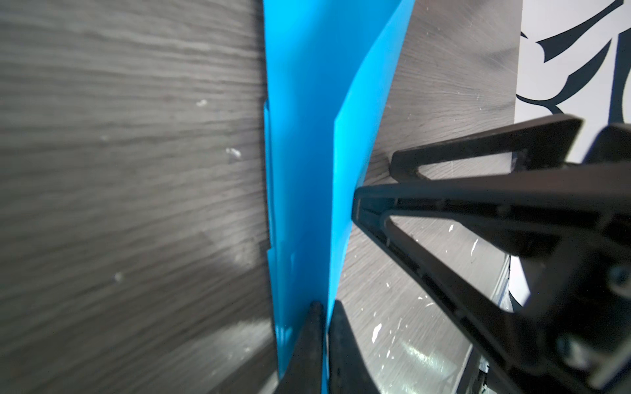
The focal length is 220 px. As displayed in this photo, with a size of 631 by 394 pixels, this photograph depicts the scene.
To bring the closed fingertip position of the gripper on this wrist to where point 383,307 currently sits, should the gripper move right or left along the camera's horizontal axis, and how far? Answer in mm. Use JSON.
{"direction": "right", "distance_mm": 40}

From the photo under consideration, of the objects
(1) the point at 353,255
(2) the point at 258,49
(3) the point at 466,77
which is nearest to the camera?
(2) the point at 258,49

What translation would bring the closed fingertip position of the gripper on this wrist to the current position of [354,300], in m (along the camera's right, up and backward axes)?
(0.018, -0.006, -0.025)

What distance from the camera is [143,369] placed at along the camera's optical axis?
0.187 feet

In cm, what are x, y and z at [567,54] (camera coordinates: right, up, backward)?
(48.2, 24.9, -43.2)

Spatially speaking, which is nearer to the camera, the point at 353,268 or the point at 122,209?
the point at 122,209

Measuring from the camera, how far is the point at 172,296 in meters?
0.060

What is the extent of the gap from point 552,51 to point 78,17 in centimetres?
69.0

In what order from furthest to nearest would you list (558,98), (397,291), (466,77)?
(558,98) > (466,77) > (397,291)

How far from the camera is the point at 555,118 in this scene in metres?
0.095

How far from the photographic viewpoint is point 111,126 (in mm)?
49

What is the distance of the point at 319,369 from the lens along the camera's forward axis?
0.060 meters

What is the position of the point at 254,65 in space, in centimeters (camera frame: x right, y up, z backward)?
(-2.2, 3.6, -6.9)

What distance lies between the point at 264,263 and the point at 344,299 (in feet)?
0.180

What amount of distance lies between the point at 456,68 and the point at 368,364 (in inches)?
9.00

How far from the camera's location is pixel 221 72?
0.063m

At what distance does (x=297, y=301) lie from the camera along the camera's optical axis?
8.5cm

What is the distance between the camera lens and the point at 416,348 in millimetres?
187

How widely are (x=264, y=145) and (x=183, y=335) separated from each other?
2.28 inches

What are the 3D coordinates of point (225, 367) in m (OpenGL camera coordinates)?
(-0.032, -0.055, -0.072)

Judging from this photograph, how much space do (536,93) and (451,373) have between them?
542 mm

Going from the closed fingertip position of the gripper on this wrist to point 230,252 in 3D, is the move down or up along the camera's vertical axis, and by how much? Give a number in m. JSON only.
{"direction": "up", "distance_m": 0.032}

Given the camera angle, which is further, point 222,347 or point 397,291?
point 397,291

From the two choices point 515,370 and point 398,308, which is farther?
point 398,308

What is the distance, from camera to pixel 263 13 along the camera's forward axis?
69 mm

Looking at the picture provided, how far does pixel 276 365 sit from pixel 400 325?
0.359ft

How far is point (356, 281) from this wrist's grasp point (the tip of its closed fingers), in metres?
0.031
